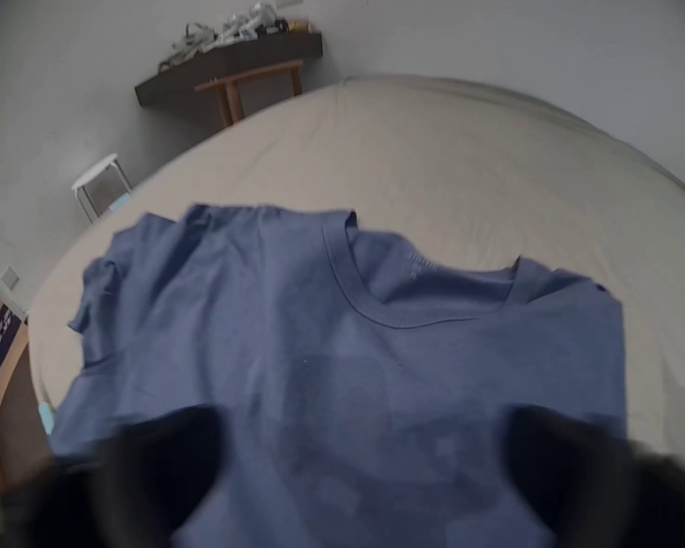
At what distance from the camera does the spot at pixel [438, 93] appear? (in centimeters) Reply in plain English. Depth: 70.4 centimeters.
Work out how far the spot at pixel [185, 402] is from the camera's viewpoint. (in centimeters) Reply in plain English. Maybe 14.2 centimeters.
The spot at pixel [434, 250]: more than 35 centimeters from the lens or not? (Y/N) N.
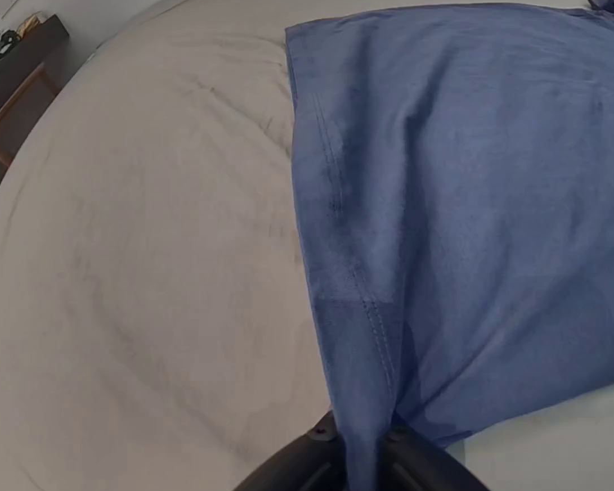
At what distance from the camera does the spot at pixel [493, 198] appear? (in centimeters) Reply in plain English. Depth: 15.3 centimeters.
Work out how far the spot at pixel [237, 190] is from the camera's viewpoint. (in centimeters) Reply in plain English. Maybe 22.2 centimeters.
The spot at pixel [94, 347]: more than 10 centimeters from the lens or not? (Y/N) Y.
